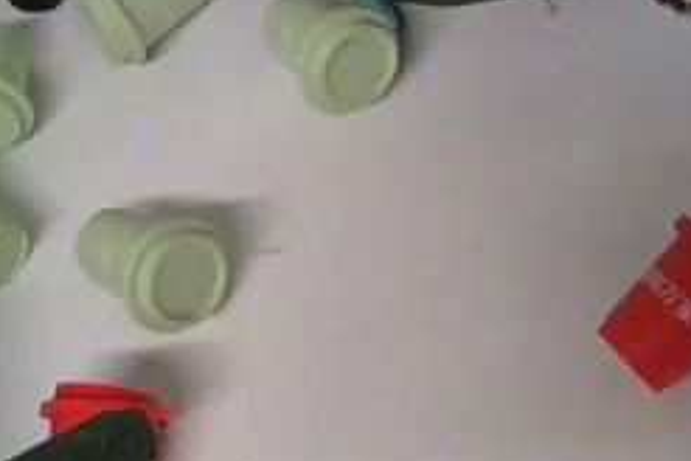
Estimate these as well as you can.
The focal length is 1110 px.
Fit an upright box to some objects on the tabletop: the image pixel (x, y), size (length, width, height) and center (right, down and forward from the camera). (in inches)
1. pale green small cup: [169, 274], [1.8, 1.2, 1.2], [-2.4, 0.6, 13.6] in

